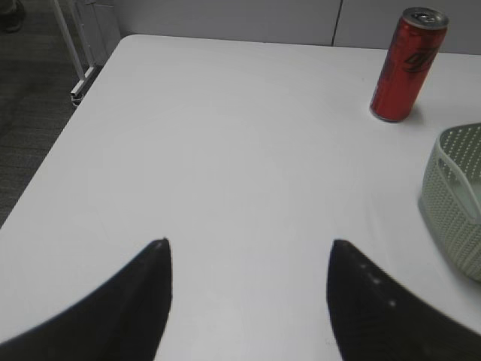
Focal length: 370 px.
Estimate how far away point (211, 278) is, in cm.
37.1
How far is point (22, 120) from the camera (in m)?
1.571
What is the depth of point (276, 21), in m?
0.649
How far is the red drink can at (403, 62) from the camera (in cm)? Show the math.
Actual size ≈ 5.4 cm
Edge pixels: (386, 56), (427, 72)
Size in the image = √((427 − 386)² + (72 − 56)²) = 44 px
Distance from the camera = focal length × actual size / size in the image = 370 × 5.4 / 44 = 45.4 cm
